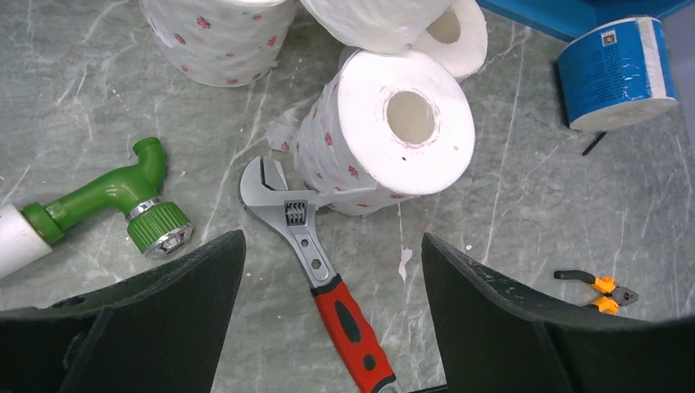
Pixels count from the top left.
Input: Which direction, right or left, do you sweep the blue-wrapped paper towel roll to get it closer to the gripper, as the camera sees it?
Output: Left.
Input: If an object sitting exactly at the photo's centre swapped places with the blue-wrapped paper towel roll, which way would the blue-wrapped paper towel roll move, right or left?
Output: Left.
